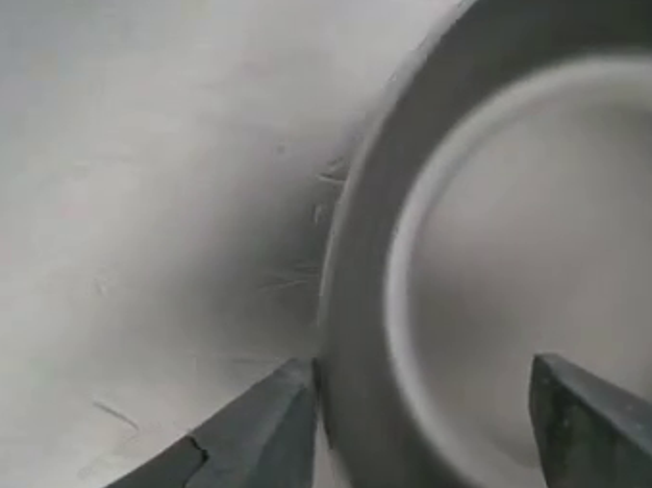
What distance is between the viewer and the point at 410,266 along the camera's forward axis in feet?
0.488

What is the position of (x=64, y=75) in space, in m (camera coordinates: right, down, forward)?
(-0.065, -0.042, 0.162)

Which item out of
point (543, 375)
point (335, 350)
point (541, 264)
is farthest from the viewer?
point (541, 264)

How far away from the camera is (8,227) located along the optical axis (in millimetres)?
164

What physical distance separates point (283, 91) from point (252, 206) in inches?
1.22

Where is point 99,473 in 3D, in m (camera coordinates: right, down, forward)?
(-0.061, 0.062, 0.168)

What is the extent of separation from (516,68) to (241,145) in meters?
0.071

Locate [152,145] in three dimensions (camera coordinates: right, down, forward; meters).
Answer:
(-0.044, -0.025, 0.164)

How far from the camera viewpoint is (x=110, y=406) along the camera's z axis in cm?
16.7

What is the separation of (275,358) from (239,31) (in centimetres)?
8.6

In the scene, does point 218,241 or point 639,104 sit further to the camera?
point 218,241

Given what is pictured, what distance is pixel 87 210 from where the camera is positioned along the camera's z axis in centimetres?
16.4

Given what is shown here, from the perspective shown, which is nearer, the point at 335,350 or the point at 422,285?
the point at 335,350

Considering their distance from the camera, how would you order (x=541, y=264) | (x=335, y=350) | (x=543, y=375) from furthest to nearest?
1. (x=541, y=264)
2. (x=335, y=350)
3. (x=543, y=375)

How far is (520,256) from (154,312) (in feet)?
0.312

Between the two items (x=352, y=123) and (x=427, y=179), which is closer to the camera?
(x=427, y=179)

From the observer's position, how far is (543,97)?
14.4 cm

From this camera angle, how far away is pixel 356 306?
13.8cm

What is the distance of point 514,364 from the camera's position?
15.3 centimetres

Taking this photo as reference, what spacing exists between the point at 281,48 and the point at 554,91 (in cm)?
6.9

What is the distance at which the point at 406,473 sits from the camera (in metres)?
0.142

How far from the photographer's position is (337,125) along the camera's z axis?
16.6cm
